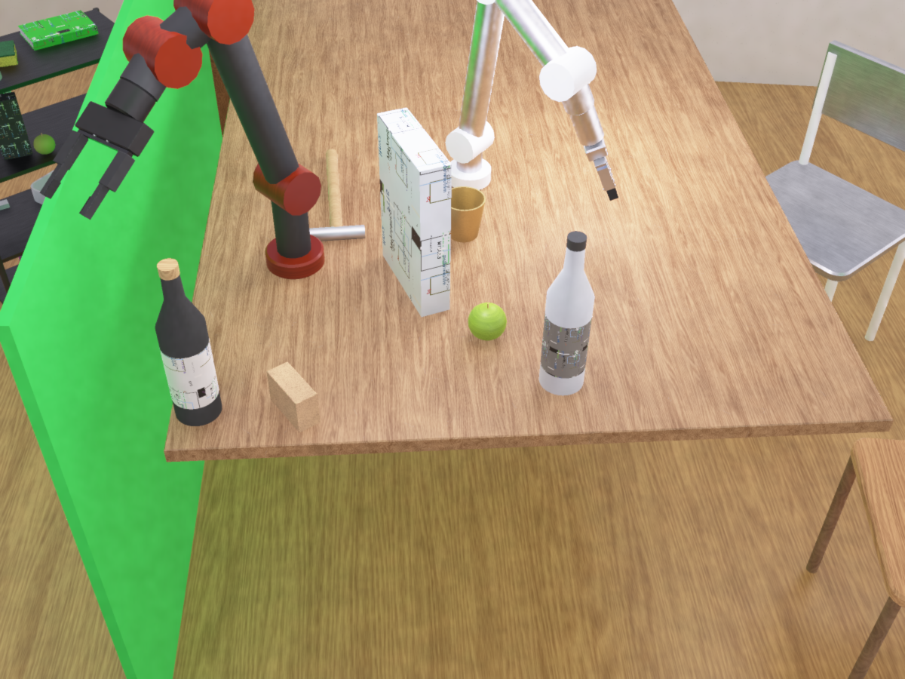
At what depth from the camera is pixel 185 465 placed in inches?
102.52

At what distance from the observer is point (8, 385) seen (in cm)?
308.0

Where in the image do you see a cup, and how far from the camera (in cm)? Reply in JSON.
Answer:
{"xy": [466, 213], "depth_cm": 200.4}

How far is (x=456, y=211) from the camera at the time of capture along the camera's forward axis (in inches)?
78.90

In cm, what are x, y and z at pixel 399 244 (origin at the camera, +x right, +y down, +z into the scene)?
(-9.7, -17.3, 190.4)

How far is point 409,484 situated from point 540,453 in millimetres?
382

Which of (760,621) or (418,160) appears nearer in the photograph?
(418,160)

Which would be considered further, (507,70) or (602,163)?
(507,70)

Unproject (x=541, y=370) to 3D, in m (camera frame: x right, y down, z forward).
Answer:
(0.150, 0.051, 1.744)

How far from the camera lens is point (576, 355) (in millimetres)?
1691

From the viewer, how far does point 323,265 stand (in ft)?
6.555

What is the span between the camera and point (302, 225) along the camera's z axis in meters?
1.927

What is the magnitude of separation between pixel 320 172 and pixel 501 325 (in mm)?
661

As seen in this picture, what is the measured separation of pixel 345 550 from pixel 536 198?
41.59 inches

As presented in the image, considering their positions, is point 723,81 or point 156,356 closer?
point 156,356

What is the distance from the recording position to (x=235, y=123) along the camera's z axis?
2398 mm

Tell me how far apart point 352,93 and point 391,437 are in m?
1.132

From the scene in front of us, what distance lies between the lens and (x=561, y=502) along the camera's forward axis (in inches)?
109.24
